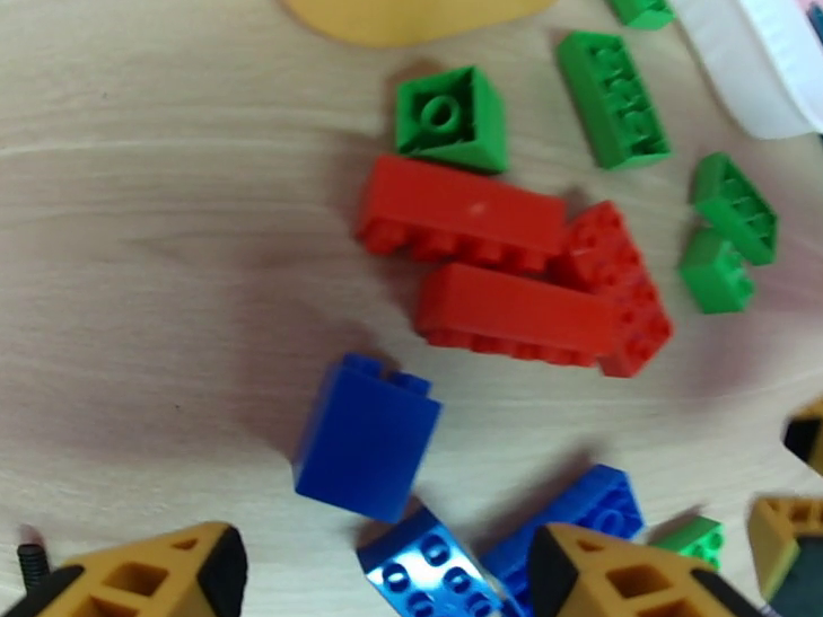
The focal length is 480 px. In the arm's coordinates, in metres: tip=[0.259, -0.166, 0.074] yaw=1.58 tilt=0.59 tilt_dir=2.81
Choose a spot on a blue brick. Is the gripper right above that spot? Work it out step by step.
Blue brick: pixel (418, 567)
Where the gripper would land: (359, 497)
Error right in the picture ≈ 0.022 m
Error up in the picture ≈ -0.031 m
Picture right, in the arm's axes = (cos(yaw), sin(yaw)) = (cos(1.58), sin(1.58)) = (-0.009, 1.000)
Picture up, in the arm's axes = (-sin(yaw), cos(yaw)) = (-1.000, -0.009)
Move = error right × picture right + error up × picture up = 0.022 × (-0.009, 1.000) + (-0.031) × (-1.000, -0.009) = (0.031, 0.022) m
Target = tip + move = (0.259, -0.166) + (0.031, 0.022) = (0.290, -0.144) m
Length of the move = √(0.031² + 0.022²) = 0.038 m
Lined up (within 0.02 m)? 0.038 ≥ 0.02, so no
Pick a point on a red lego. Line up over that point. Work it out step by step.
Red lego: pixel (434, 210)
Where the gripper would land: (359, 497)
Error right in the picture ≈ 0.021 m
Error up in the picture ≈ 0.083 m
Picture right, in the arm's axes = (cos(yaw), sin(yaw)) = (cos(1.58), sin(1.58)) = (-0.009, 1.000)
Picture up, in the arm's axes = (-sin(yaw), cos(yaw)) = (-1.000, -0.009)
Move = error right × picture right + error up × picture up = 0.021 × (-0.009, 1.000) + 0.083 × (-1.000, -0.009) = (-0.083, 0.020) m
Target = tip + move = (0.259, -0.166) + (-0.083, 0.020) = (0.176, -0.146) m
Length of the move = √((-0.083)² + 0.020²) = 0.085 m
Already lined up (within 0.02 m)? 0.085 ≥ 0.02, so no
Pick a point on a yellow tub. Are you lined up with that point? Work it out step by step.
Yellow tub: pixel (374, 5)
Where the gripper would land: (359, 497)
Error right in the picture ≈ 0.000 m
Error up in the picture ≈ 0.151 m
Picture right, in the arm's axes = (cos(yaw), sin(yaw)) = (cos(1.58), sin(1.58)) = (-0.009, 1.000)
Picture up, in the arm's axes = (-sin(yaw), cos(yaw)) = (-1.000, -0.009)
Move = error right × picture right + error up × picture up = 0.000 × (-0.009, 1.000) + 0.151 × (-1.000, -0.009) = (-0.151, -0.001) m
Target = tip + move = (0.259, -0.166) + (-0.151, -0.001) = (0.108, -0.167) m
Length of the move = √((-0.151)² + (-0.001)²) = 0.151 m
Lined up (within 0.02 m)? 0.151 ≥ 0.02, so no
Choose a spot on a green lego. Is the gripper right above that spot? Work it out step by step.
Green lego: pixel (449, 115)
Where the gripper would land: (359, 497)
Error right in the picture ≈ 0.034 m
Error up in the picture ≈ 0.126 m
Picture right, in the arm's axes = (cos(yaw), sin(yaw)) = (cos(1.58), sin(1.58)) = (-0.009, 1.000)
Picture up, in the arm's axes = (-sin(yaw), cos(yaw)) = (-1.000, -0.009)
Move = error right × picture right + error up × picture up = 0.034 × (-0.009, 1.000) + 0.126 × (-1.000, -0.009) = (-0.126, 0.033) m
Target = tip + move = (0.259, -0.166) + (-0.126, 0.033) = (0.133, -0.133) m
Length of the move = √((-0.126)² + 0.033²) = 0.130 m
Lined up (within 0.02 m)? 0.130 ≥ 0.02, so no
